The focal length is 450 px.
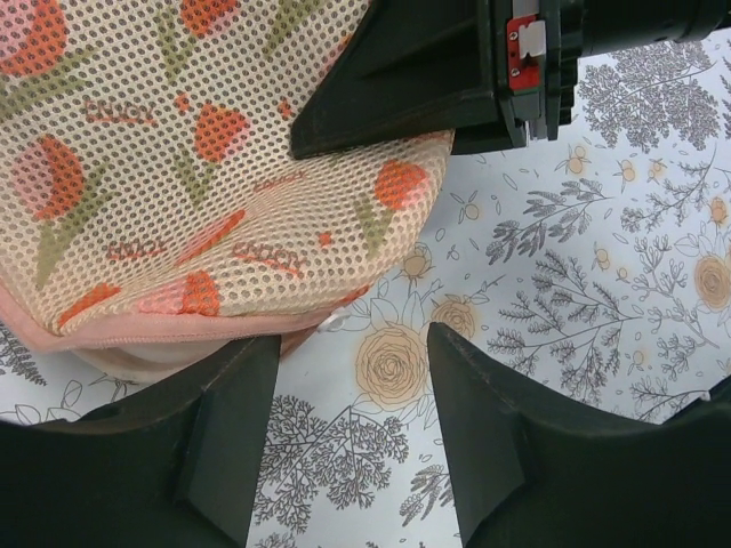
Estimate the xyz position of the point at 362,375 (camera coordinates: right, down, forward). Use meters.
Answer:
(0.003, 0.047, 0.218)

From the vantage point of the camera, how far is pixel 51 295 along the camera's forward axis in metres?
0.16

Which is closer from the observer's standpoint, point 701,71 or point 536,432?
point 536,432

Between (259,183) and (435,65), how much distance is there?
0.08 metres

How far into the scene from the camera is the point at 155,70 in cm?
15.6

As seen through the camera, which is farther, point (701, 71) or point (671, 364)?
point (701, 71)

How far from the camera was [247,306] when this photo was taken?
12.5 centimetres

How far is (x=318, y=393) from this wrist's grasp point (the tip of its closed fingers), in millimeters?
72

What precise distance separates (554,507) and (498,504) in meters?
0.02

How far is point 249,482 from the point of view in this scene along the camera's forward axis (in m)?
0.11

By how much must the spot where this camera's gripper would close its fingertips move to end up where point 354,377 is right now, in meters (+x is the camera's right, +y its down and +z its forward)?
(0.001, 0.030, 0.067)

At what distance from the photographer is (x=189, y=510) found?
0.07 metres

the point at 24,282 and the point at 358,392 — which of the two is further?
the point at 358,392

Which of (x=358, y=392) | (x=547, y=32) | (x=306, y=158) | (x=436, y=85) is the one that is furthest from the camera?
(x=358, y=392)

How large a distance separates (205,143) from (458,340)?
11.6 cm

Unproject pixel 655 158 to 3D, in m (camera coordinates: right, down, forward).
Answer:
(0.212, -0.085, 0.314)

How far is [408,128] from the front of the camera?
14.6 centimetres

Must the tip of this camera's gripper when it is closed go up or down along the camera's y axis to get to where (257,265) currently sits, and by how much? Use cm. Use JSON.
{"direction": "up", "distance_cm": 2.2}

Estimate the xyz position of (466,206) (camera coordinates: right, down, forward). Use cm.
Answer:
(6.2, -4.1, 25.2)

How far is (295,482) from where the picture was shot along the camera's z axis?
0.20 meters

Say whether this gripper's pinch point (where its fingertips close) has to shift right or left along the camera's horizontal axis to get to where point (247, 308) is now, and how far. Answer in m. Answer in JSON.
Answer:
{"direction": "left", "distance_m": 0.029}

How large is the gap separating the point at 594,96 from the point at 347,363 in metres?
0.25

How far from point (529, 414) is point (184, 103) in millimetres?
152

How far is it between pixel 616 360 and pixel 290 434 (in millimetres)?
207

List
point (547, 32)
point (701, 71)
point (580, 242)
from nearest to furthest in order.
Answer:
1. point (547, 32)
2. point (580, 242)
3. point (701, 71)

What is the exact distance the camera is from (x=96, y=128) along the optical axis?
154mm

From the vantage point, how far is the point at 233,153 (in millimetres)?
172
